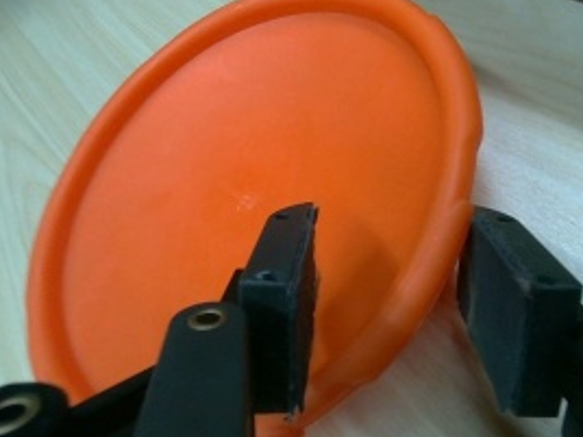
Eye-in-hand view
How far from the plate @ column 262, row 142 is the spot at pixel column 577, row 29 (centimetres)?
Approximately 10.4 cm.
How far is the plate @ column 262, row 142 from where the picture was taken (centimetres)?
Roughly 15.0 cm from the viewpoint.
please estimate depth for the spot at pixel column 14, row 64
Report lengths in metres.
It's about 0.279 m away.
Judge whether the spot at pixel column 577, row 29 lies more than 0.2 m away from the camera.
No.
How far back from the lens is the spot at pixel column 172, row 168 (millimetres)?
It's 167 mm away.
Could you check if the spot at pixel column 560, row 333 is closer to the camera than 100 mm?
Yes.
